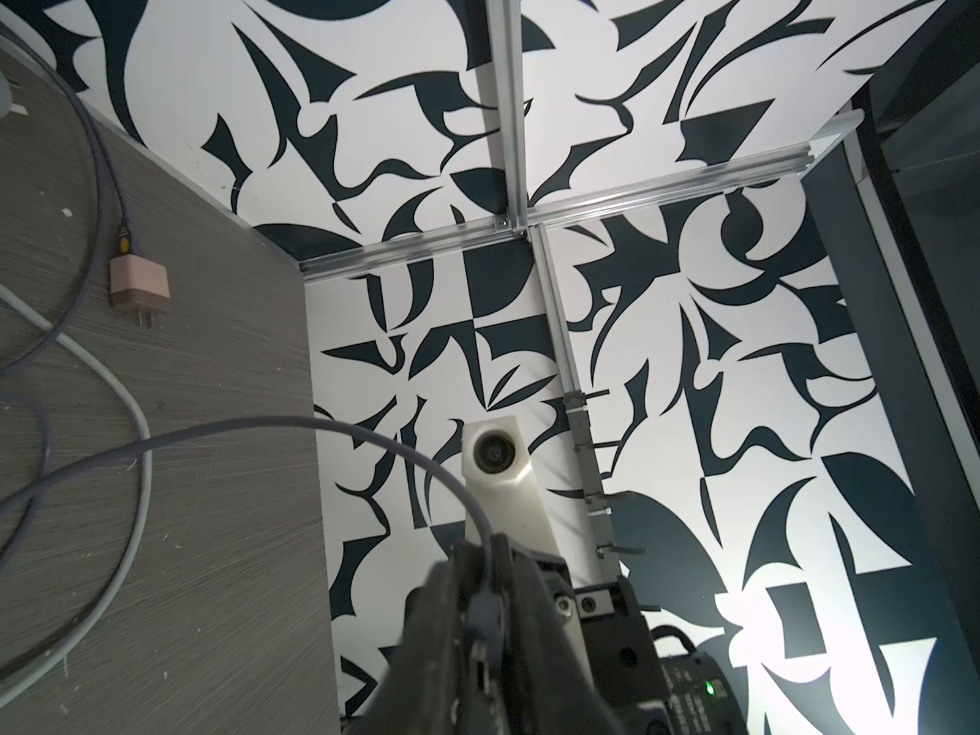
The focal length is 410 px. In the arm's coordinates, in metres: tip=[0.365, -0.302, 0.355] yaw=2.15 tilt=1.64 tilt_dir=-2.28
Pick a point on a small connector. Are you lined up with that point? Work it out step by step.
Small connector: at (140, 292)
Spot straight below the gripper: (476, 586)
Error right in the picture ≈ -0.125 m
Error up in the picture ≈ 0.303 m
Picture right, in the arm's axes = (cos(yaw), sin(yaw)) = (cos(2.15), sin(2.15)) = (-0.547, 0.837)
Picture up, in the arm's axes = (-sin(yaw), cos(yaw)) = (-0.837, -0.547)
Move = error right × picture right + error up × picture up = -0.125 × (-0.547, 0.837) + 0.303 × (-0.837, -0.547) = (-0.185, -0.270) m
Goal = tip + move = (0.365, -0.302) + (-0.185, -0.270) = (0.180, -0.572) m
Distance to move = √((-0.185)² + (-0.270)²) = 0.327 m
Lined up (within 0.02 m)? 0.327 ≥ 0.02, so no
